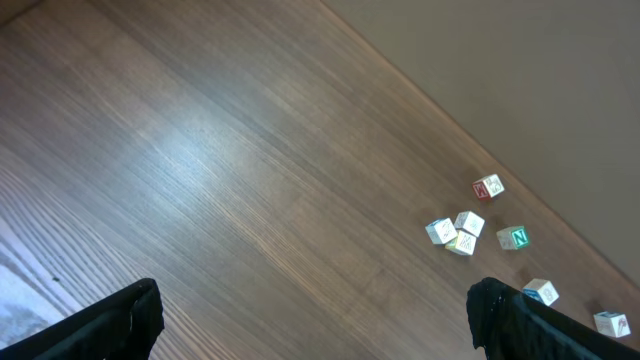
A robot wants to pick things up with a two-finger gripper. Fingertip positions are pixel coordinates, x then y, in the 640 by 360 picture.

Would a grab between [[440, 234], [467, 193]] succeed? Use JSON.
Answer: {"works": false, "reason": "finger_hits_object"}

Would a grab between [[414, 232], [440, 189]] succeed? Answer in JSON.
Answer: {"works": false, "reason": "misses"}

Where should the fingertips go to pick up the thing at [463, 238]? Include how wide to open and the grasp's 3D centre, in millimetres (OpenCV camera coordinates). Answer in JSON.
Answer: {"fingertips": [[439, 252], [464, 208]], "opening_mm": 88, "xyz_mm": [210, 78, 519]}

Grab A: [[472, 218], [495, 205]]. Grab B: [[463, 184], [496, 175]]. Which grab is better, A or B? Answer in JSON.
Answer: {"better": "B", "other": "misses"}

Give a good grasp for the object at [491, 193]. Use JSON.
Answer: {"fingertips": [[474, 172], [492, 204]]}

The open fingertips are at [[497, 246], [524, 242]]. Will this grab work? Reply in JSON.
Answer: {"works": true}

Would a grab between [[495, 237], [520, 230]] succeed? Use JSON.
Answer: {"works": true}

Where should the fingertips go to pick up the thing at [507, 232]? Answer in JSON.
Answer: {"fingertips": [[492, 246], [521, 224]]}

